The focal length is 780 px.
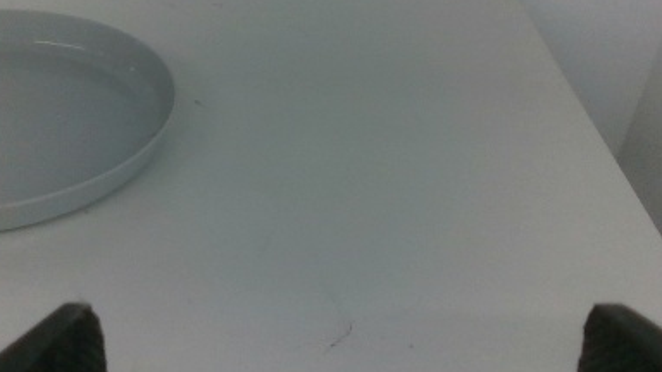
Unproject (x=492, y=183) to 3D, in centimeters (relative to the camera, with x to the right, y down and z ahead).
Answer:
(8.2, -0.1, 40.3)

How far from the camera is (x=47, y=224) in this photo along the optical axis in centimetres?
34.1

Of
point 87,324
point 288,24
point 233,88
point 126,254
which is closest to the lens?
point 87,324

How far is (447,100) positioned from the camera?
18.31 inches

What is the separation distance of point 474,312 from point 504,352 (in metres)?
0.02

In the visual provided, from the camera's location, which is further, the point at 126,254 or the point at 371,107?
the point at 371,107

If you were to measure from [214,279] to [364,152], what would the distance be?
0.12 m

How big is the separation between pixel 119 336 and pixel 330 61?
250 mm

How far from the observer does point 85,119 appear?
1.326 ft

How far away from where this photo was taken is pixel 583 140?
17.60 inches

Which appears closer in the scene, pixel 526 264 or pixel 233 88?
pixel 526 264

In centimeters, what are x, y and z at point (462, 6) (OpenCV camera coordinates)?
(9.9, -13.6, 58.5)

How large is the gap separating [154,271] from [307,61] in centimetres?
20.6

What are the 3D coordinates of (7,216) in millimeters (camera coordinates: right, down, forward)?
(-135, 13, 324)

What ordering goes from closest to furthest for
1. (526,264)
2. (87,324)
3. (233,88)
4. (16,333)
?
(87,324), (16,333), (526,264), (233,88)

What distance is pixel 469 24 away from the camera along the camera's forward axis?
559mm

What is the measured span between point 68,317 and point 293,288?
0.734ft

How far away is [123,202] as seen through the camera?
0.36m

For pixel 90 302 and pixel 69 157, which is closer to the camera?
pixel 90 302

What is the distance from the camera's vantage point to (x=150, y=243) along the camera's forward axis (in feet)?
1.11

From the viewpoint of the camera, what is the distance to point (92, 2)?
20.37 inches

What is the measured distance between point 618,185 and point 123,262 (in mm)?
255

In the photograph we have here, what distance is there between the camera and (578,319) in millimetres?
332
